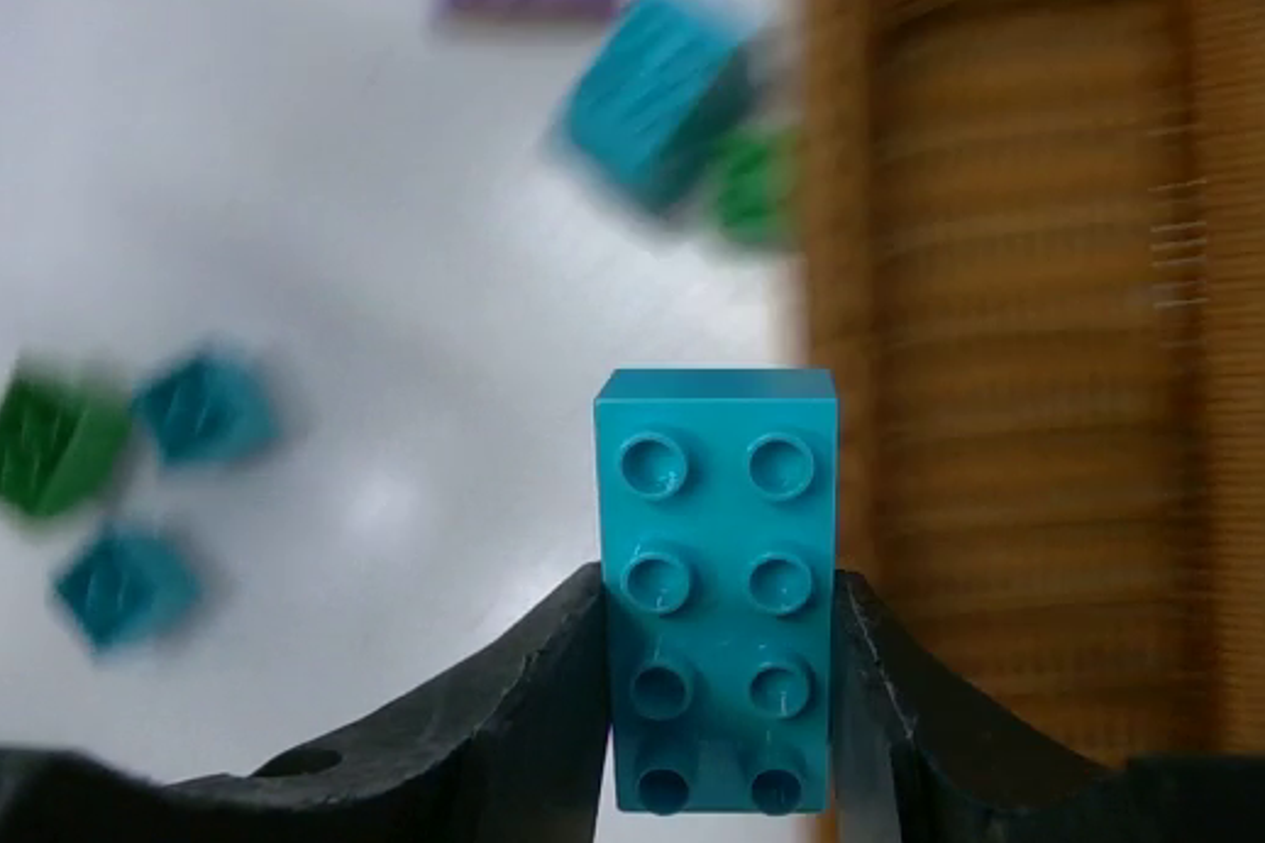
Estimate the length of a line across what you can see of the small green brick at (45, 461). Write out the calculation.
True size ≈ 4.6 cm
Opposite edges: (22, 512), (81, 386)
Size in the image = √((81 - 22)² + (512 - 386)²) = 139 px
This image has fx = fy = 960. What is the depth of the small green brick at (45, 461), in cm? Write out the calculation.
Depth = focal length · true size / size in the image = 960 · 4.6 / 139 = 31.8 cm
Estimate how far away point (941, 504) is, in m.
0.28
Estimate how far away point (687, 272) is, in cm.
29.8
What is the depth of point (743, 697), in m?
0.13
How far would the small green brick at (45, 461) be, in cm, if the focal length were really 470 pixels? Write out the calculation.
Depth = focal length · true size / size in the image = 470 · 4.6 / 139 = 15.6 cm
